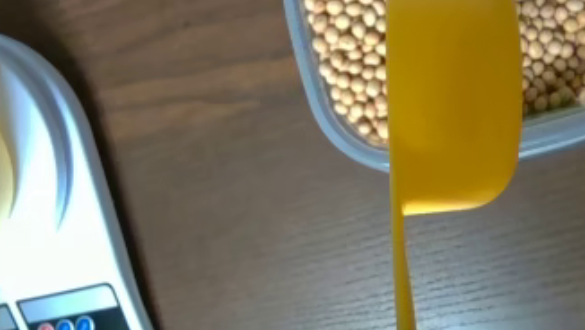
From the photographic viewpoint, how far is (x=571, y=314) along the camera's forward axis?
0.930 ft

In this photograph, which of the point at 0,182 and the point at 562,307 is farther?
the point at 0,182

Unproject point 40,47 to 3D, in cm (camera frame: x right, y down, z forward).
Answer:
(-14.6, -6.9, 37.9)

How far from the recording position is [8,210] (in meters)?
0.344

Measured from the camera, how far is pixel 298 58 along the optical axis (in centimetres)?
24.5

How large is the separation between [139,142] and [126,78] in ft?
0.124

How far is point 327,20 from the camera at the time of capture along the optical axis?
9.54 inches

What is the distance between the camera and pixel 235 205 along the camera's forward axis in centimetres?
34.5

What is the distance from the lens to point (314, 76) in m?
0.245

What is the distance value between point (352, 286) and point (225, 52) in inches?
5.84

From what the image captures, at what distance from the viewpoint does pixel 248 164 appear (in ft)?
1.115

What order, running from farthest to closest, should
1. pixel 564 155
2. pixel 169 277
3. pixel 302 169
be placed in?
pixel 169 277
pixel 302 169
pixel 564 155

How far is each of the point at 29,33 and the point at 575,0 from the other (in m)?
0.309

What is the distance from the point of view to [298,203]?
33.2cm

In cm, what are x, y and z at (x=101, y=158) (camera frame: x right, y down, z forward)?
(-11.1, -0.3, 37.2)

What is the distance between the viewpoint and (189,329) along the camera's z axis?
364 mm

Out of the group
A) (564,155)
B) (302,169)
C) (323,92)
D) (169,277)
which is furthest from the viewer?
(169,277)

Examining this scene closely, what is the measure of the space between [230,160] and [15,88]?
0.117 metres

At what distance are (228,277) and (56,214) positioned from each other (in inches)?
3.92

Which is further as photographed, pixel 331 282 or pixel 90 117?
pixel 90 117

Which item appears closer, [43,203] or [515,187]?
[515,187]

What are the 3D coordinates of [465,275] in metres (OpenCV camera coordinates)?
(0.093, 0.060, 0.302)

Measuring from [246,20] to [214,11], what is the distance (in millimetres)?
20
